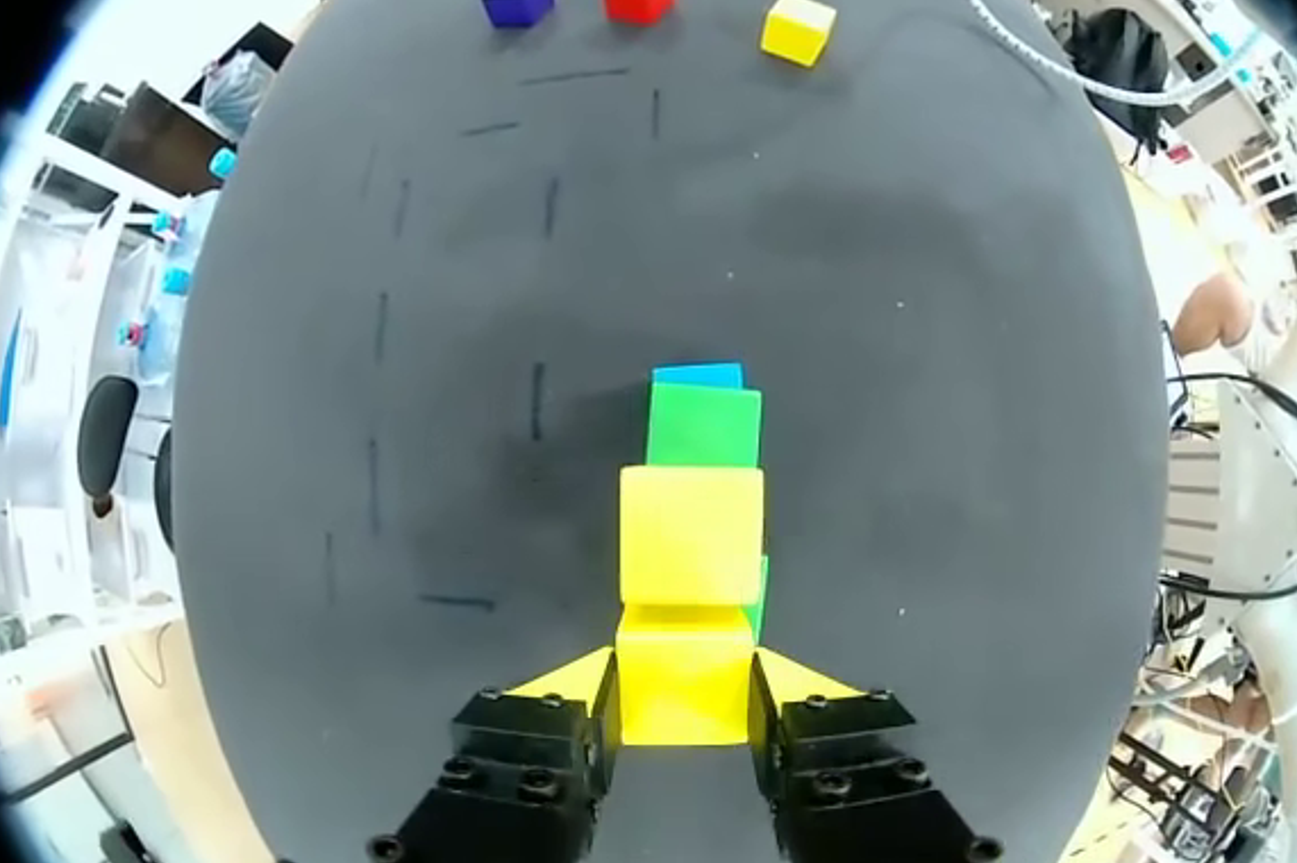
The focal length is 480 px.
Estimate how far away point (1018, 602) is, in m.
0.192
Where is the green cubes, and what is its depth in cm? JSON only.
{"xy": [707, 425], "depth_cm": 13.1}
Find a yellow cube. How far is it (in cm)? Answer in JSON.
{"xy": [684, 659], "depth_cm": 10.6}
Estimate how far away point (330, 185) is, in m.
0.184
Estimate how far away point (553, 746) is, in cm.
7.2
